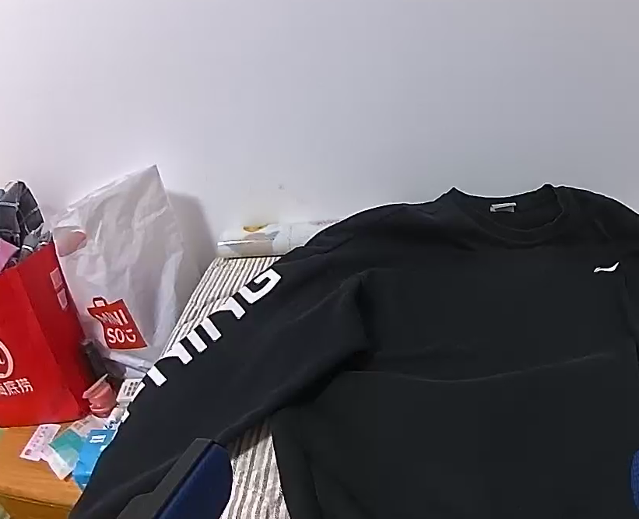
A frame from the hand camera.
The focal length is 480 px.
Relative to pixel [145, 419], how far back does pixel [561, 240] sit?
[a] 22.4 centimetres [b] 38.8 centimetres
[a] 22.4 centimetres
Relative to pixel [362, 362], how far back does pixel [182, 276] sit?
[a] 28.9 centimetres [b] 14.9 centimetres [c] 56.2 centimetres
[a] 28.9 centimetres
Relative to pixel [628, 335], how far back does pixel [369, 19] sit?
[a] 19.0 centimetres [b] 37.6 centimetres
[a] 19.0 centimetres
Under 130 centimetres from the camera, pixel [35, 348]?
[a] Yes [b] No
[a] Yes
